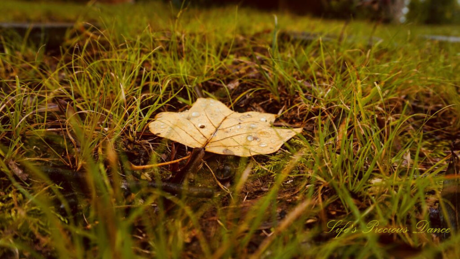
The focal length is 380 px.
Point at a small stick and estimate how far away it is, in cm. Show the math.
Position in the image: (156, 164)
Edge pixels: (131, 168), (189, 156)
Span in the image = sqrt((189 - 131)^2 + (168 - 156)^2) = 59 px
Physical span: about 3.9 cm
Depth = focal length * physical span / span in the image = 380 * 3.9 / 59 = 25.1 cm
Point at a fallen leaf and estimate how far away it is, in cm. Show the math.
Position in the image: (222, 130)
Edge pixels: (150, 123), (299, 132)
Span in the image = sqrt((299 - 150)^2 + (132 - 123)^2) = 149 px
Physical span: about 11.0 cm
Depth = focal length * physical span / span in the image = 380 * 11.0 / 149 = 28.1 cm
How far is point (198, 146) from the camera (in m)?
0.266
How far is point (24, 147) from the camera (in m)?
0.271
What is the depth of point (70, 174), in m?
0.251
